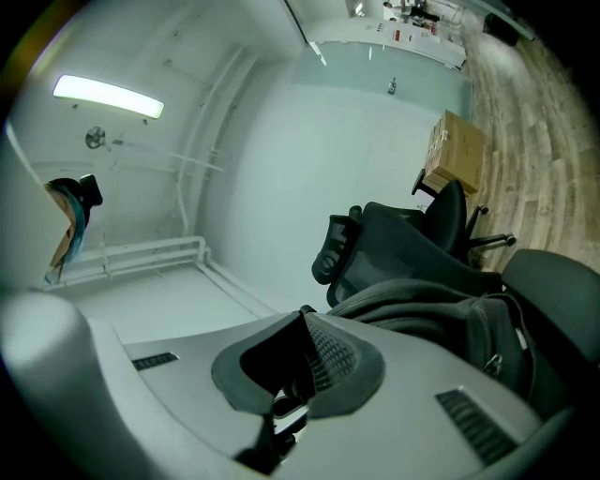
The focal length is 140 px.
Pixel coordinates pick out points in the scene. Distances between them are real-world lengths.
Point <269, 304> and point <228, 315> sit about 0.55 metres from each other.
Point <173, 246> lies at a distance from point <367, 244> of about 2.60 metres.
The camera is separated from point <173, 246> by 1.79 metres.
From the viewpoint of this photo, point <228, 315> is 1.42 metres away.
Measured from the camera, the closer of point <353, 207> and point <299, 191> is point <353, 207>.
